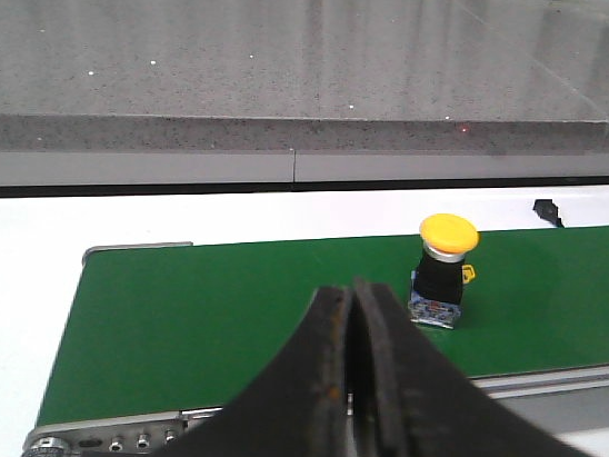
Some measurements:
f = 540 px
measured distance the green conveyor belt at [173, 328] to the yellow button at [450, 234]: 19.3 centimetres
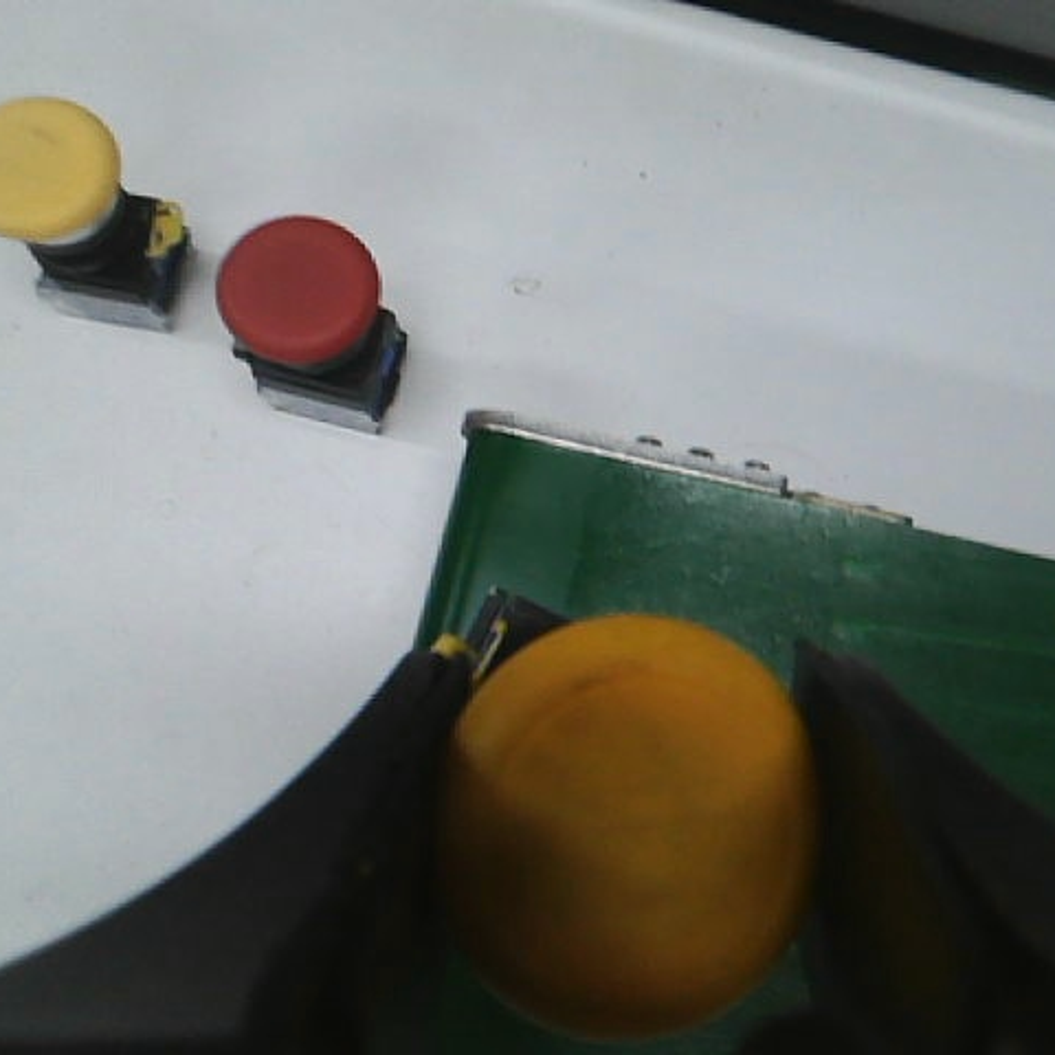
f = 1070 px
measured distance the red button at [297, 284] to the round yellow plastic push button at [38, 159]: 6.9 centimetres
